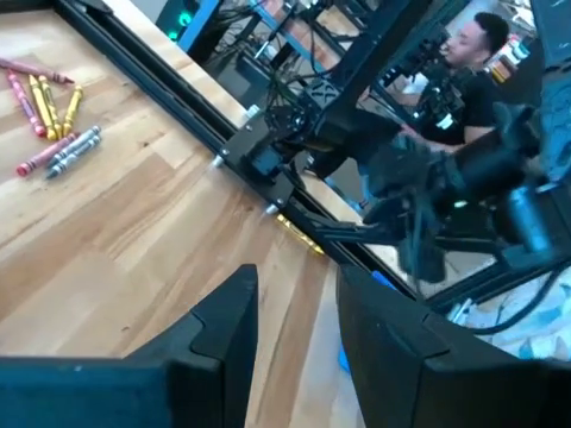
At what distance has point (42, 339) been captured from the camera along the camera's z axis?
0.28 metres

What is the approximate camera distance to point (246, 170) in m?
0.57

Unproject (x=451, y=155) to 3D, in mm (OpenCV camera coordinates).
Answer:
(169, -60, 402)

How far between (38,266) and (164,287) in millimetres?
116

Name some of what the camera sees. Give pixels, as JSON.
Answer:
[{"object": "person", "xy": [468, 48]}]

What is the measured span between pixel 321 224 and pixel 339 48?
1220mm

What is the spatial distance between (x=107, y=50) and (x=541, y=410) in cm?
62.3

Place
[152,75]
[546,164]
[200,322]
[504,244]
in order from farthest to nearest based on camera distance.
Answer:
[152,75] > [504,244] > [546,164] > [200,322]

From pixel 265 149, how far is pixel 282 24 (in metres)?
1.09

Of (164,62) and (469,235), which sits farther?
(164,62)

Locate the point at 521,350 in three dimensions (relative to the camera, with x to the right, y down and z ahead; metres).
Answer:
(1.226, 0.710, 2.041)

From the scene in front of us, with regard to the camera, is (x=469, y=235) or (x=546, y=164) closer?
(x=546, y=164)

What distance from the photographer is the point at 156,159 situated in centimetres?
48.4

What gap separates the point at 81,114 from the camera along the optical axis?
1.449 feet

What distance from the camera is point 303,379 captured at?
0.43 metres

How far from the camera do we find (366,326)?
81 mm

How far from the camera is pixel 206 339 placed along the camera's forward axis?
0.06m

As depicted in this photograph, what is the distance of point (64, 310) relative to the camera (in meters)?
0.30
